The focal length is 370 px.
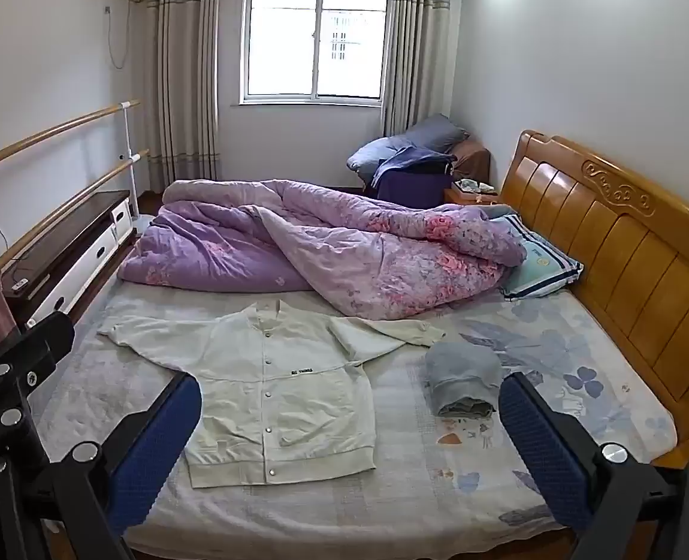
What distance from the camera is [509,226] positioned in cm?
181.6

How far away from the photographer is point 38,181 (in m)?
1.767

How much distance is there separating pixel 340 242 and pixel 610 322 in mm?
1174

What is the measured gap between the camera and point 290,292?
139.1 centimetres

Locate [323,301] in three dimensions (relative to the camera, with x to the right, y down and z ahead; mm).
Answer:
(-78, 81, 1357)

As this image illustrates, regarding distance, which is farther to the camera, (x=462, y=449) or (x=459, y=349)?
(x=459, y=349)

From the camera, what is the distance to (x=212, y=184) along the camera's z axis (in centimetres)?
181.2

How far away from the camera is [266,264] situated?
1420mm

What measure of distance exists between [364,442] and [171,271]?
977 millimetres

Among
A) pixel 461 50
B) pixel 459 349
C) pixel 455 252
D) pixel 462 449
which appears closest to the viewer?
pixel 462 449

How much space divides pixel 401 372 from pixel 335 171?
2.943 meters

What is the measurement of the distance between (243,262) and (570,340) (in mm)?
1321

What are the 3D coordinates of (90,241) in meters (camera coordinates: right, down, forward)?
(-1.731, -0.251, 2.063)

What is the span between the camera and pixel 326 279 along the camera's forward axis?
135.3 cm

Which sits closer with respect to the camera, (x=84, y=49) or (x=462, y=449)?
(x=462, y=449)

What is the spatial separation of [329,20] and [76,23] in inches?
94.90

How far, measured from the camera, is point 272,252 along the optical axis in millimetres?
1478

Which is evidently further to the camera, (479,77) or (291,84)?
(291,84)

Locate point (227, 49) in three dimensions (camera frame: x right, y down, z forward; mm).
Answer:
(-1162, -2283, 3007)

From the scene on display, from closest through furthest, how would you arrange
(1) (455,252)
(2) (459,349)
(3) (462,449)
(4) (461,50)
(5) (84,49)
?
(3) (462,449)
(2) (459,349)
(1) (455,252)
(5) (84,49)
(4) (461,50)

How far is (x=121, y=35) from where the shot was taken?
8.053 ft

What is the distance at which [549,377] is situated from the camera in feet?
3.498

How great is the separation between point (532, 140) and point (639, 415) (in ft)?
5.444
